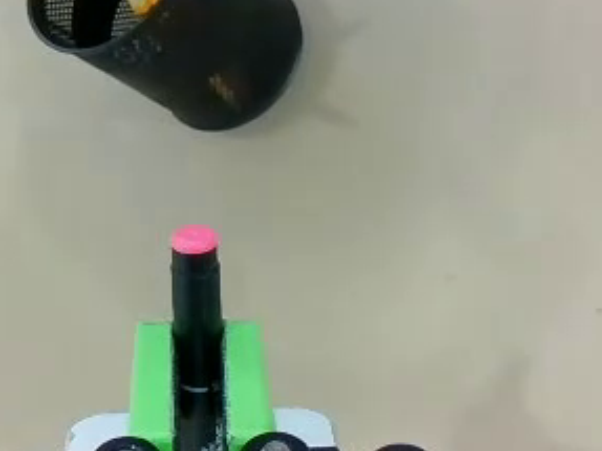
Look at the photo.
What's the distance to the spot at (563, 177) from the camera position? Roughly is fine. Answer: I'd say 29 cm.
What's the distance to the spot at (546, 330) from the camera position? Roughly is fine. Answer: I'd say 28 cm.
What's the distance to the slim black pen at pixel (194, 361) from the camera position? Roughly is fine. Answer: I'd say 14 cm.
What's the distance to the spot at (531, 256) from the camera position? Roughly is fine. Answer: I'd say 29 cm.
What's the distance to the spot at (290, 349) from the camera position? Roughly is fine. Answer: I'd say 32 cm.
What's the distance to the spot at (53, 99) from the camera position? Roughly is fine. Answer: I'd say 42 cm.
